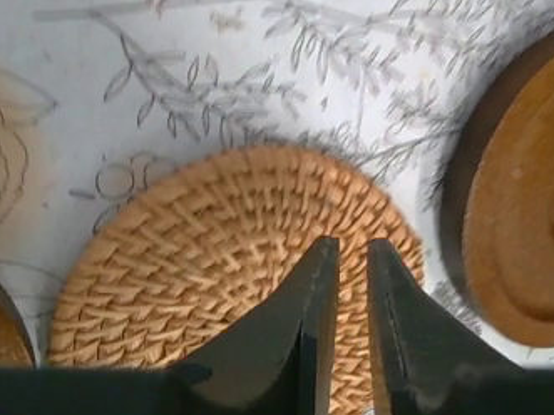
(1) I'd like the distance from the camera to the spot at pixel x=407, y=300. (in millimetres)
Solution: 102 millimetres
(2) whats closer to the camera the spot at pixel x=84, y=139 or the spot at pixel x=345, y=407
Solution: The spot at pixel x=84, y=139
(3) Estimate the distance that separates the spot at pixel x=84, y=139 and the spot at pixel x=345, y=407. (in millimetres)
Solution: 107 millimetres
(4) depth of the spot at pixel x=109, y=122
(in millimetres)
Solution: 145 millimetres
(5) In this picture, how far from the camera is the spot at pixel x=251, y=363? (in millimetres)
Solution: 80 millimetres
